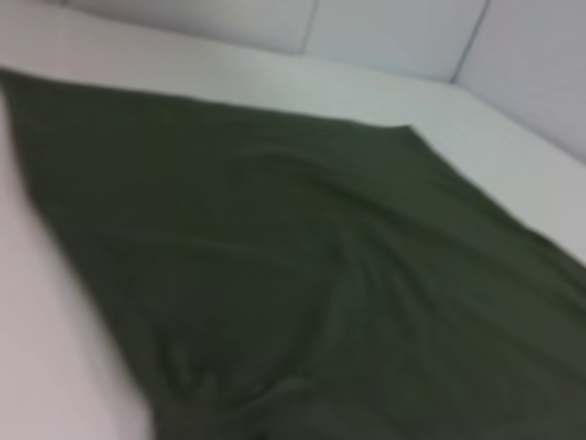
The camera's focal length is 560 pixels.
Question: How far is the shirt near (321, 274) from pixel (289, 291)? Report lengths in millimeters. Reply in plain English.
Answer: Between the shirt near (321, 274) and pixel (289, 291), the distance is 40 millimetres.

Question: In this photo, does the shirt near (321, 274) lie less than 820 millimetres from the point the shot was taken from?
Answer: yes

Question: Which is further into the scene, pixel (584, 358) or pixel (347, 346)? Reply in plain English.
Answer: Of the pair pixel (584, 358) and pixel (347, 346), the one farther out is pixel (584, 358).

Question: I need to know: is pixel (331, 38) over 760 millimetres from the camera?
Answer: yes

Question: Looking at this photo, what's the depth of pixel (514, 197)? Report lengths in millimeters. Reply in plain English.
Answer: The camera is separated from pixel (514, 197) by 694 millimetres.

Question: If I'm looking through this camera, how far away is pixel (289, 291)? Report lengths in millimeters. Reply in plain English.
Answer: Relative to the camera, pixel (289, 291) sits at a depth of 384 millimetres.

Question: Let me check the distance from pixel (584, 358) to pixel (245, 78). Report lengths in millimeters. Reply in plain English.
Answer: In the real scene, pixel (584, 358) and pixel (245, 78) are separated by 547 millimetres, point to point.

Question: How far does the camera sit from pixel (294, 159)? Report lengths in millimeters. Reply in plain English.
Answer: The camera is separated from pixel (294, 159) by 580 millimetres.

